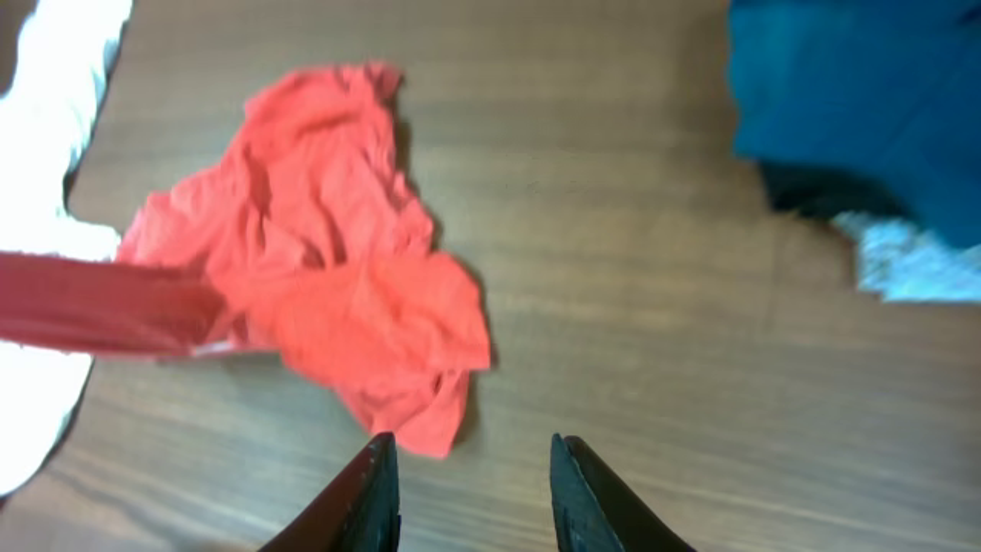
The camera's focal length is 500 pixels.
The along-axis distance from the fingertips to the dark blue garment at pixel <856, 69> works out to 26.6 centimeters.
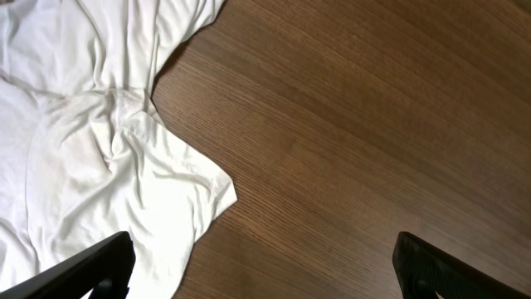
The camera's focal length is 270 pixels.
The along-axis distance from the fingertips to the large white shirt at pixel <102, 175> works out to 11.4 centimeters.
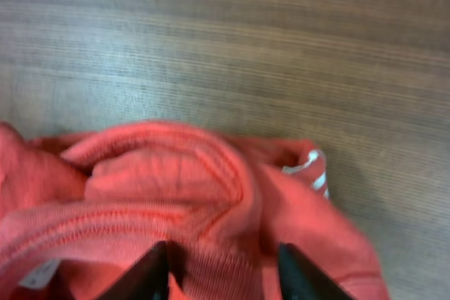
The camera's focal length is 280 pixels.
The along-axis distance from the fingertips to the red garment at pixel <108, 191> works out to 3.0 centimeters.
